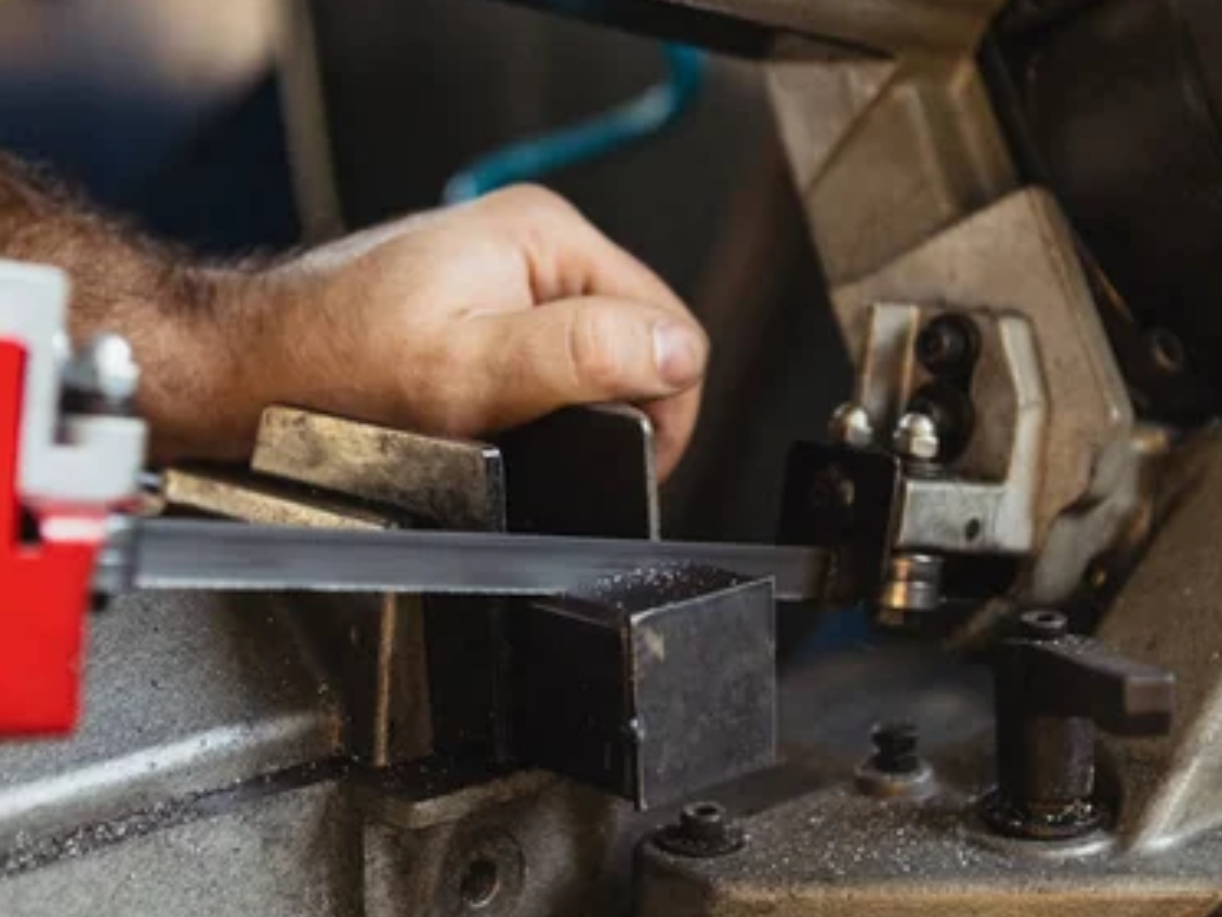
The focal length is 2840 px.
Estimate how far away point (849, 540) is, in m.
0.867
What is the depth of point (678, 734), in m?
0.738
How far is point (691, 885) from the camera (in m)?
0.783
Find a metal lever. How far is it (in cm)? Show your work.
Pixel: (1062, 724)
Opposite edges: (1026, 836), (1092, 639)
Span in the image = √((1092 − 1026)² + (836 − 639)²) = 208 px
Actual span ≈ 5.9 cm
Distance = focal length × actual span / span in the image = 2840 × 5.9 / 208 = 80.6 cm
